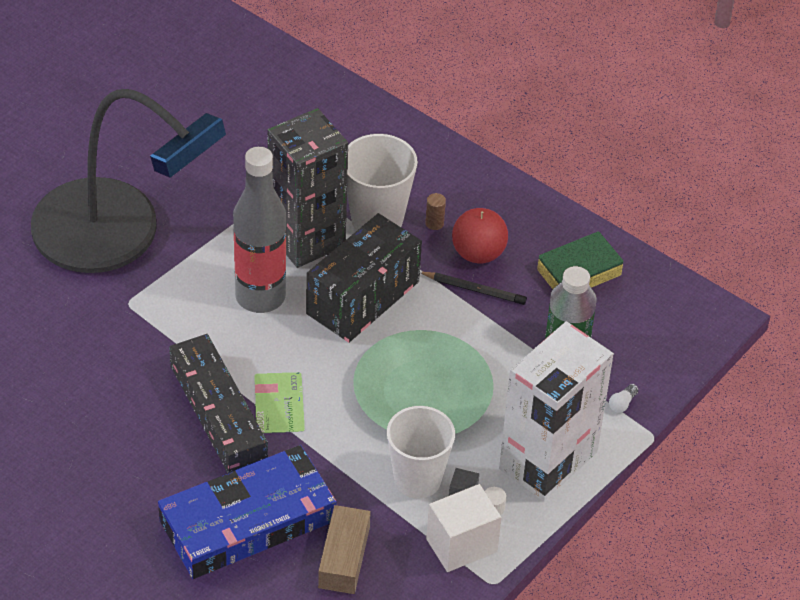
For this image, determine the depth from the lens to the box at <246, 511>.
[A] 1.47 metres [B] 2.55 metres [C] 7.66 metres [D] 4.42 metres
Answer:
[B]
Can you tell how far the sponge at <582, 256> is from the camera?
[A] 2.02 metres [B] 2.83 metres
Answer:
[B]
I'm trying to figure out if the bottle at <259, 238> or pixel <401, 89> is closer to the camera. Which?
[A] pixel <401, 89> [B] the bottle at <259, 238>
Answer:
[B]
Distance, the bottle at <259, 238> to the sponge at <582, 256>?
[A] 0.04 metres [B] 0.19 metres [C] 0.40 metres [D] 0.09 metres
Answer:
[C]
